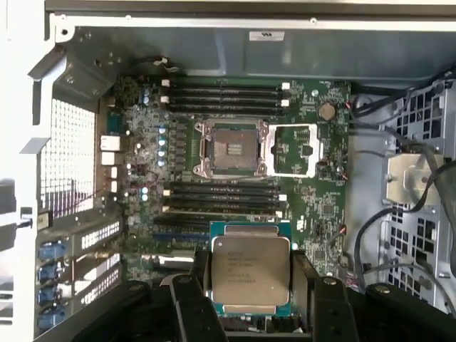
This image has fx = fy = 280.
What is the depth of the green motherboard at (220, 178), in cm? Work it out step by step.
Physical size ≈ 28.3 cm
Edge pixels: (125, 178), (348, 178)
Size in the image = 348 − 125 = 223 px
Depth = focal length × physical size / size in the image = 280 × 28.3 / 223 = 35.5 cm
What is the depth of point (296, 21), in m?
0.21
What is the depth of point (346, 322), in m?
0.08
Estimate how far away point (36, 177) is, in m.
0.22
